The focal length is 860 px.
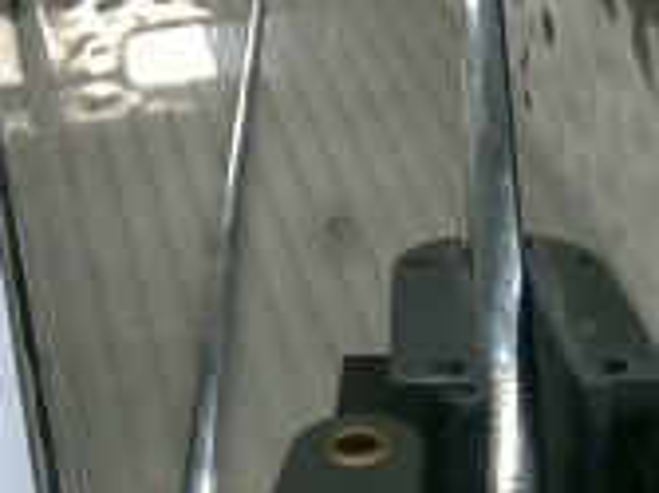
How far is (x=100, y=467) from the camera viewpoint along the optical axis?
20.0cm

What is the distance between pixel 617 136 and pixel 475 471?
0.171 meters

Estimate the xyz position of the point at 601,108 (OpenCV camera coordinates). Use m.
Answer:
(0.076, -0.039, 0.232)

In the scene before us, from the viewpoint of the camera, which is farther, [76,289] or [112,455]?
[76,289]

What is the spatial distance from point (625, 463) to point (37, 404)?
3.42 inches

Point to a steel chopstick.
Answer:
(483,132)

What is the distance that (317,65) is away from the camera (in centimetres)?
28.4

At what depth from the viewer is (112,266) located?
0.764 ft

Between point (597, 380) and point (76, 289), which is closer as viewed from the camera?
point (597, 380)

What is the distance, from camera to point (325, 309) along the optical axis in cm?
22.7

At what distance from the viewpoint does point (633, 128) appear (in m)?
0.219

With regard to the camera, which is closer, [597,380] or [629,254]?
[597,380]

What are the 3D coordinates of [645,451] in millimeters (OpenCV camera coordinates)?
(28, 18, 73)

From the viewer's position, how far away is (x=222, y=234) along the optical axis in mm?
238

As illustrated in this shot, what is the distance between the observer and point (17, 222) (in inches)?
5.79

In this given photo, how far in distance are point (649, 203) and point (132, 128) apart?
15.1 centimetres

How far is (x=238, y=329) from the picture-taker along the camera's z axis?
0.223 m

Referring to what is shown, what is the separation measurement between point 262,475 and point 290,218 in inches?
2.98
